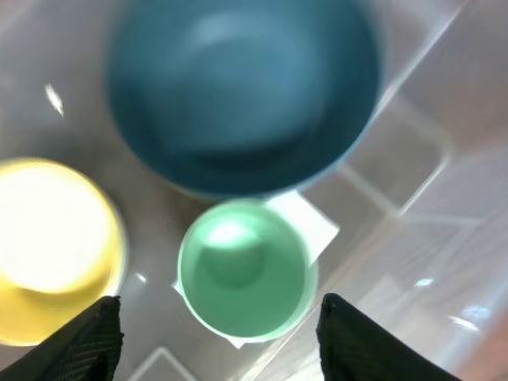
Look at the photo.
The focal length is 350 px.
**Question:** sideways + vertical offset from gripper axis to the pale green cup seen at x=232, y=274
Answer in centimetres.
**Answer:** 1.5 centimetres to the right and 9.3 centimetres down

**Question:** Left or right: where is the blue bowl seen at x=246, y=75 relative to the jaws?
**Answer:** Right

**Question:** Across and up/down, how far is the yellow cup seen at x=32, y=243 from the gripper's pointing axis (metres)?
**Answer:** 0.144 metres to the left and 0.086 metres down

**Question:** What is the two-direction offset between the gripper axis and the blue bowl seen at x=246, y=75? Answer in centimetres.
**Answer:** 2.8 centimetres to the right and 3.4 centimetres up

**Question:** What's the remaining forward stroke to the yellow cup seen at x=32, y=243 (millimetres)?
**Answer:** Approx. 156 millimetres

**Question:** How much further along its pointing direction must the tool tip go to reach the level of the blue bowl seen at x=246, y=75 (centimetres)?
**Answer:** Approx. 21.8 centimetres

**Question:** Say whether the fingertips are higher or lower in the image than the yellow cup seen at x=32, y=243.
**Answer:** Lower

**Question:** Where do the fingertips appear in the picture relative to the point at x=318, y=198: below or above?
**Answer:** Below

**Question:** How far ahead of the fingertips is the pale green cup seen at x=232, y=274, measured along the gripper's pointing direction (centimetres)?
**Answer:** Approx. 12.8 centimetres

